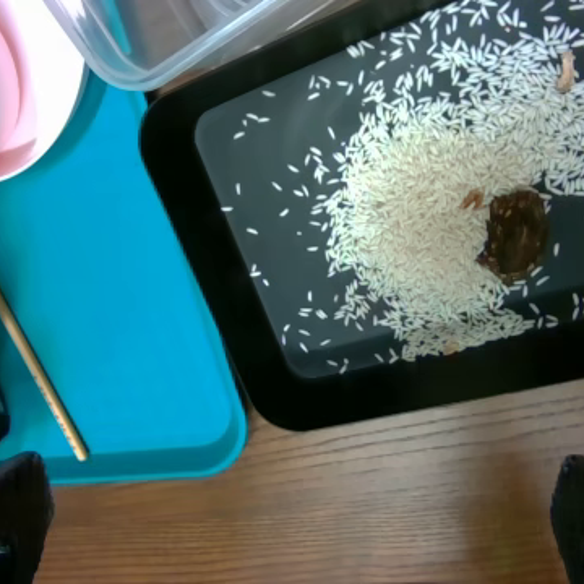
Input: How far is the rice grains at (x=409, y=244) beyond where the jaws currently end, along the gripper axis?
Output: About 189 mm
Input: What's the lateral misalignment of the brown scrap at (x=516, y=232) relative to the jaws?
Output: 100 mm right
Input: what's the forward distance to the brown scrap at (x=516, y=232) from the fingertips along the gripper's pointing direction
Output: About 162 mm
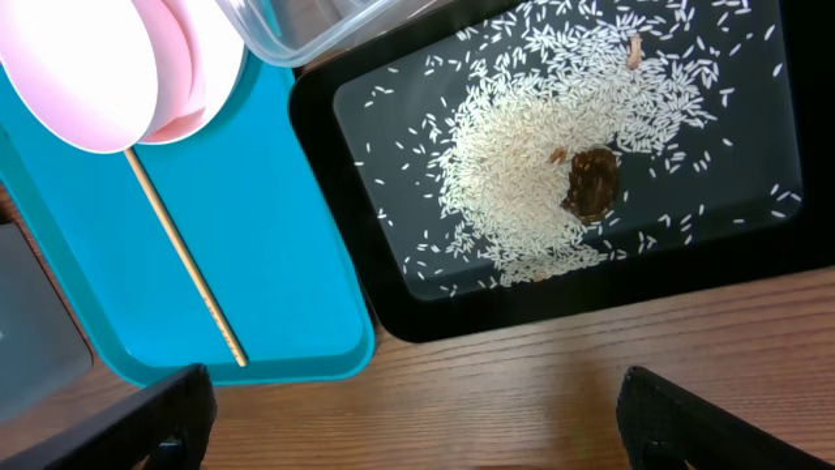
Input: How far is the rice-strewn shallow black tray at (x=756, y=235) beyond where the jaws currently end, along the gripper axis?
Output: About 153 mm
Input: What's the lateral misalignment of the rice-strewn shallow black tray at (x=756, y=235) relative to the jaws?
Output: 200 mm right
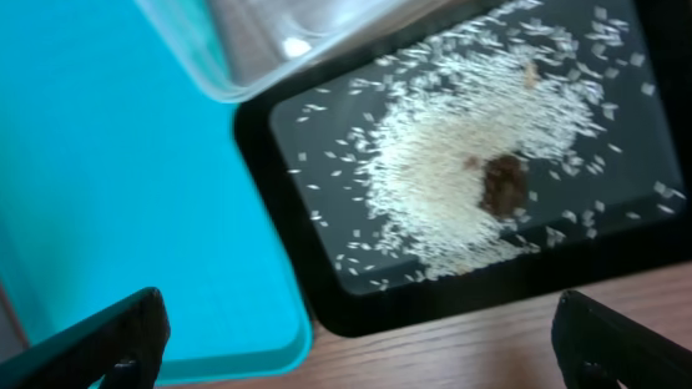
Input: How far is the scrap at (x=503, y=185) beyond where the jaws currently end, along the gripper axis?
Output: About 160 mm
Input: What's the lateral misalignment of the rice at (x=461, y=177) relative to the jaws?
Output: 71 mm right
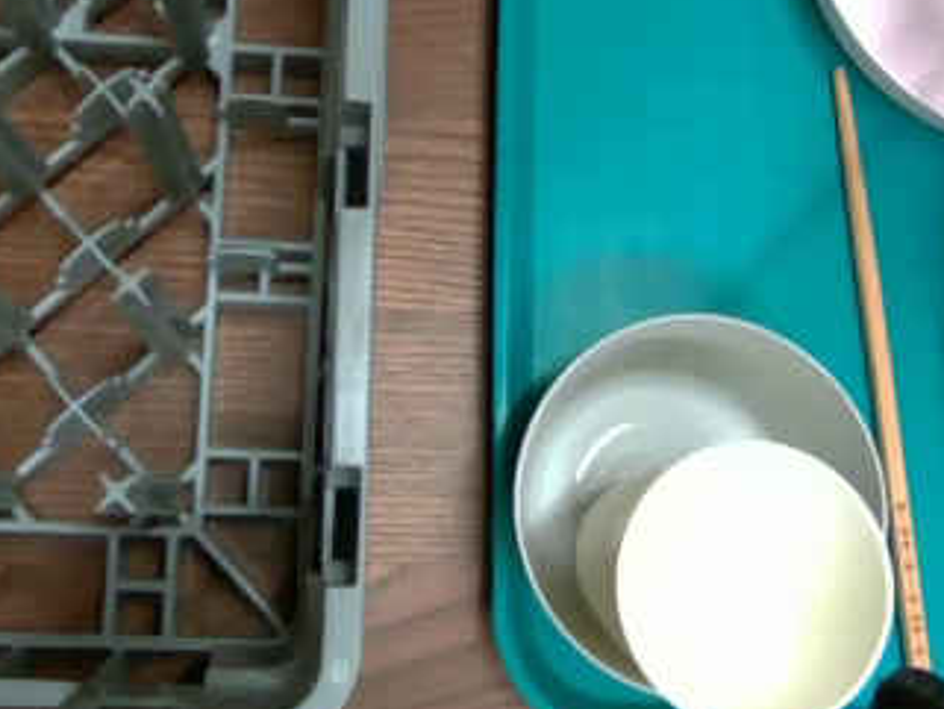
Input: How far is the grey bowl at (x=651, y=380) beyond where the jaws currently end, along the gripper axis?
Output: About 225 mm
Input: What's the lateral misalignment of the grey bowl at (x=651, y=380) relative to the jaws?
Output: 82 mm right
